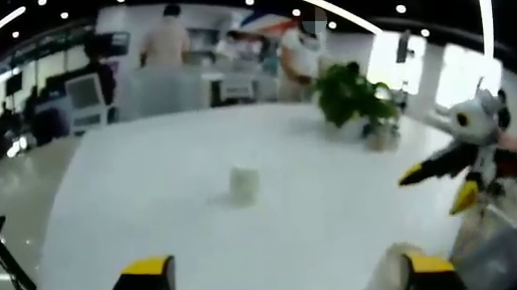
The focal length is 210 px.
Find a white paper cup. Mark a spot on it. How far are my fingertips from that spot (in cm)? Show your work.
Where the fingertips would meet: at (276, 248), depth: about 12.4 cm
White paper cup: at (245, 178), depth: about 40.6 cm
Ahead = object depth - fingertip depth = 40.6 - 12.4 = 28.2 cm
Right of the fingertips: about -6.5 cm
Down from the fingertips: about -2.8 cm
Distance = sqrt(ahead^2 + right^2 + down^2) = sqrt(28.2^2 + (-6.5)^2 + (-2.8)^2) = 29.1 cm
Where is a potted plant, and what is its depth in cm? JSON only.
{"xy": [361, 102], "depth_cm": 75.4}
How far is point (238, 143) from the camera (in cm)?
70.8
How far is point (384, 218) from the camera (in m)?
0.433
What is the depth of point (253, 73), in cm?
298.0
